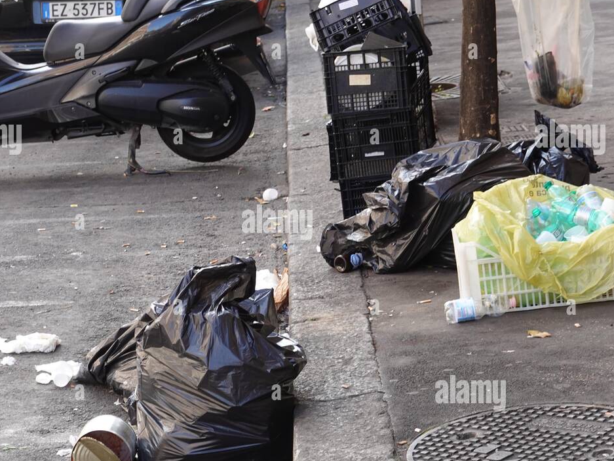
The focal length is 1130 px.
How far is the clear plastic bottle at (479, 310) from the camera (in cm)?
473.4
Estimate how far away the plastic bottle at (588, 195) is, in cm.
496.9
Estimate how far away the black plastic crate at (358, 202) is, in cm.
615.2
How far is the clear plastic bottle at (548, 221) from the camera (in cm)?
491.4
